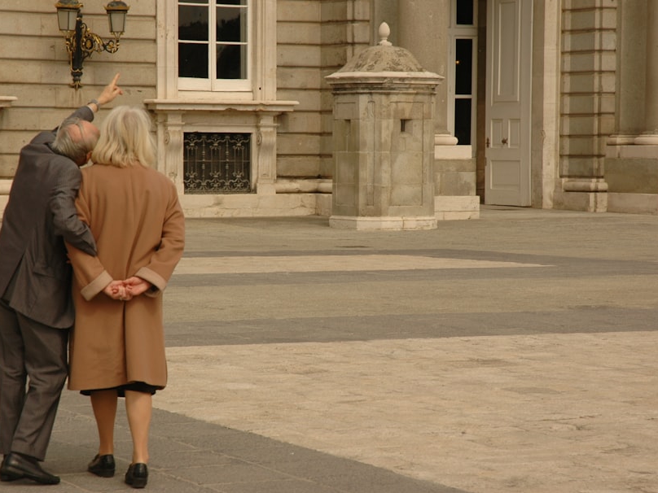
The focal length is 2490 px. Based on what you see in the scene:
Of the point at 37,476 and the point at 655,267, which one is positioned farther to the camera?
the point at 655,267

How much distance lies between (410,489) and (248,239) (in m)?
21.9

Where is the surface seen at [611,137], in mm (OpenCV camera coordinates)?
(4678, -1803, 41367)

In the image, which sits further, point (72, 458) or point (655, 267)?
point (655, 267)

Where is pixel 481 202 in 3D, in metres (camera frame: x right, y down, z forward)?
(2.82, -0.82, 46.11)

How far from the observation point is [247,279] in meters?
22.2

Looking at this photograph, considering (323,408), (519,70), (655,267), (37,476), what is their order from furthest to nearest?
(519,70) → (655,267) → (323,408) → (37,476)

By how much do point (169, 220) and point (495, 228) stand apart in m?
25.3

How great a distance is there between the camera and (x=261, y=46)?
132 feet

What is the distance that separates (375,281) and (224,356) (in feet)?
24.3

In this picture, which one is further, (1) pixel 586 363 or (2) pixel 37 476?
(1) pixel 586 363

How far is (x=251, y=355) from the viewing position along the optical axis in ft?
48.1

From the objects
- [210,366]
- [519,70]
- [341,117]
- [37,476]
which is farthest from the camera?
[519,70]

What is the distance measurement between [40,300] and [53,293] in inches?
3.0

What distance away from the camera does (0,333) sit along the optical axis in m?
9.68

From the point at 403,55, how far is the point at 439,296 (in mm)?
13693

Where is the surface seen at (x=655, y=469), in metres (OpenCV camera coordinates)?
(1.27, 0.87, 9.75)

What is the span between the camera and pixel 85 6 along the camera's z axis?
37.7m

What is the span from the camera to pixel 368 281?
22092mm

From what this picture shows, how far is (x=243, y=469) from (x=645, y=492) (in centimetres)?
160

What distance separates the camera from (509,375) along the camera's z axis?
44.5 ft

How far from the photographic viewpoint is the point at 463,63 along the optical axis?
150ft

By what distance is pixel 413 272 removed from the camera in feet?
77.4
